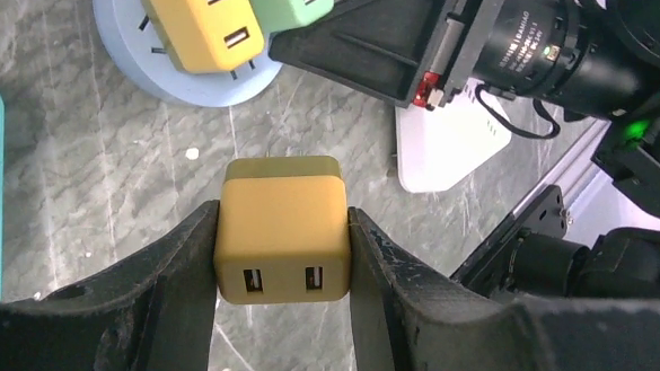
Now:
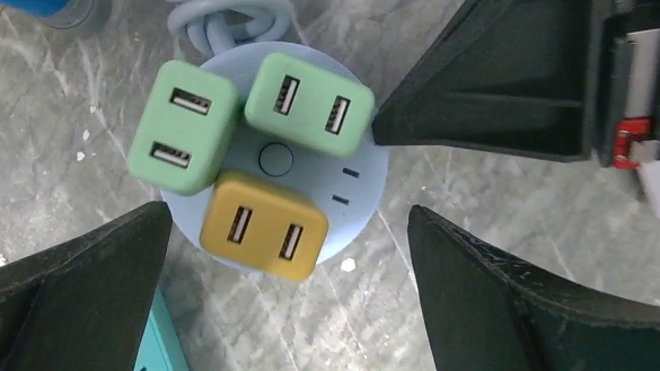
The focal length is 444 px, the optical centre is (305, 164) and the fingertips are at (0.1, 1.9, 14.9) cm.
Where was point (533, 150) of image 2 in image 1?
[375, 90]
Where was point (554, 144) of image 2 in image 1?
[389, 90]
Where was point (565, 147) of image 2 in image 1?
[397, 92]
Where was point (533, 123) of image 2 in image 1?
[378, 76]
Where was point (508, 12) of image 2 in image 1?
out of view
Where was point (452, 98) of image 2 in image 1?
[339, 38]
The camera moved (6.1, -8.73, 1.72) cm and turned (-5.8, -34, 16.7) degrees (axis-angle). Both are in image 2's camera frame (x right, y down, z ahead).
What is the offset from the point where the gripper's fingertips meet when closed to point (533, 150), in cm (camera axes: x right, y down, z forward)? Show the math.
Match in image 1: (375, 90)
Lens distortion: small
Corrected for the turn = (375, 90) rotated by (5.8, 34, -16.7) degrees = (674, -62)
Shift in y = -62 - 150 = -212 px
Pixels from centre = -62 - 164 = -226 px
Depth = (focal length * move down - pixels from centre * move ahead) / shift = (444 * (-8.73) - (-226) * 1.72) / (-212) = (-3876.12 - (-388.72)) / (-212) = -3487.4 / (-212) = 16.4 cm
Right of the camera = (x - centre x) * depth / focal length = (533 - 305) * 16.4 / 444 = 8.4 cm
Down from the camera = (y - centre y) * depth / focal length = (150 - 164) * 16.4 / 444 = -0.5 cm
From the fingertips = (right, down, depth) - fingertips = (8.4, -0.5, 16.4) - (0.1, 1.9, 14.9) = (8.3, -2.4, 1.5) cm
Between the fingers? no
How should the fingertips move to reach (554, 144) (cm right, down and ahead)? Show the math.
Match in image 1: (389, 90)
Lens distortion: small
Corrected for the turn = (389, 90) rotated by (5.8, 34, -16.7) degrees = (699, -72)
Shift in y = -72 - 144 = -216 px
Pixels from centre = -72 - 164 = -236 px
Depth = (focal length * move down - pixels from centre * move ahead) / shift = (444 * (-8.73) - (-236) * 1.72) / (-216) = (-3876.12 - (-405.92)) / (-216) = -3470.2 / (-216) = 16.1 cm
Right of the camera = (x - centre x) * depth / focal length = (554 - 305) * 16.1 / 444 = 9.0 cm
Down from the camera = (y - centre y) * depth / focal length = (144 - 164) * 16.1 / 444 = -0.7 cm
From the fingertips = (right, down, depth) - fingertips = (9.0, -0.7, 16.1) - (0.1, 1.9, 14.9) = (8.9, -2.6, 1.2) cm
Between the fingers? no
